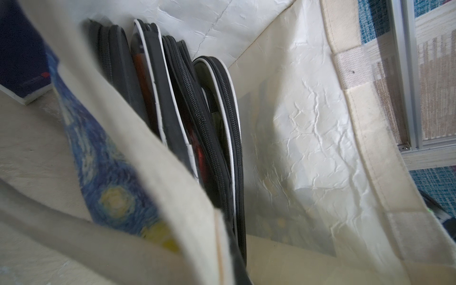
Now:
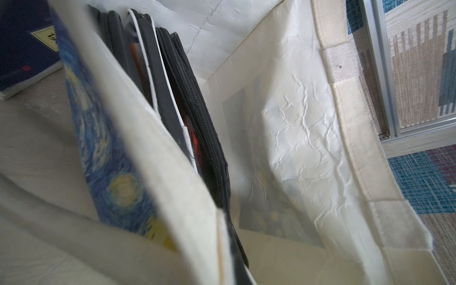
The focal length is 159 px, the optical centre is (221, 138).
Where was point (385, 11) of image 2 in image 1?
[416, 14]
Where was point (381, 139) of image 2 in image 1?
[400, 149]
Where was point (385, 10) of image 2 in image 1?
[416, 14]
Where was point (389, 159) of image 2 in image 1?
[407, 172]
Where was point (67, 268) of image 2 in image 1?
[77, 265]
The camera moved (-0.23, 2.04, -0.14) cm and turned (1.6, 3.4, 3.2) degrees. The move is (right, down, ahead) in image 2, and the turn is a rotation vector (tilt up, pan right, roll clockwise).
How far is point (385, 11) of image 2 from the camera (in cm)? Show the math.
Match in image 1: (416, 14)
Lens distortion: small, but non-square pixels can throw off triangulation
Depth ≈ 38.2 cm
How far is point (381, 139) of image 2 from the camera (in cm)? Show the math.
Match in image 1: (400, 149)
Lens distortion: small
With the camera's turn undone = (400, 149) rotated by (-1.6, -3.4, -3.2) degrees = (381, 143)
Parallax in y = 143 - 139 = 4 px, too small to triangulate
Depth ≈ 73.9 cm
